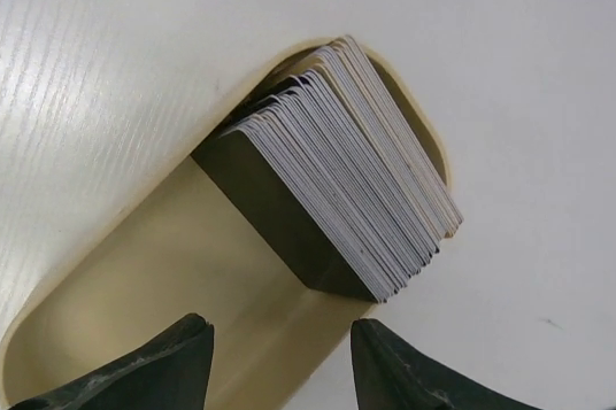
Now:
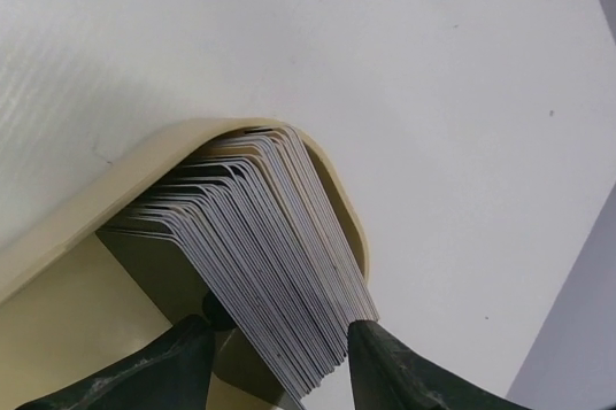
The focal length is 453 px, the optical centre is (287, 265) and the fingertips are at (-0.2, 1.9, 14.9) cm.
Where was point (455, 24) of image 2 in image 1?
out of view
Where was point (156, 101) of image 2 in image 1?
[262, 39]
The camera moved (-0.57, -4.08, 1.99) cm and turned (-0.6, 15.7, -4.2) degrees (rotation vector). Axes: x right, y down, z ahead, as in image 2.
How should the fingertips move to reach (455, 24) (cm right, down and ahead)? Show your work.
Same point in image 1: out of view, so can't triangulate
Estimated depth ≈ 22.7 cm
Right of the camera = (x - centre x) * depth / focal length = (455 - 287) * 22.7 / 453 = 8.4 cm
Down from the camera = (y - centre y) * depth / focal length = (24 - 265) * 22.7 / 453 = -12.1 cm
From the fingertips = (right, down, depth) - fingertips = (8.4, -12.1, 22.7) - (-0.2, 1.9, 14.9) = (8.6, -14.0, 7.8) cm
Is that point where the fingertips would close? no
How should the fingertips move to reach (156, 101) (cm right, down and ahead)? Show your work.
Same point in image 1: (262, 39)
Lens distortion: small
With the camera's turn undone = (262, 39) rotated by (0.6, -15.7, 4.2) degrees = (150, 16)
Parallax in y = 16 - 101 = -85 px
Pixels from centre = 16 - 265 = -249 px
Depth = (focal length * move down - pixels from centre * move ahead) / parallax = (453 * (-4.08) - (-249) * 1.99) / (-85) = (-1848.24 - (-495.51)) / (-85) = -1352.73 / (-85) = 15.9 cm
Right of the camera = (x - centre x) * depth / focal length = (156 - 287) * 15.9 / 453 = -4.6 cm
Down from the camera = (y - centre y) * depth / focal length = (101 - 265) * 15.9 / 453 = -5.8 cm
From the fingertips = (right, down, depth) - fingertips = (-4.6, -5.8, 15.9) - (-0.2, 1.9, 14.9) = (-4.4, -7.7, 1.0) cm
Is that point where the fingertips would close? no
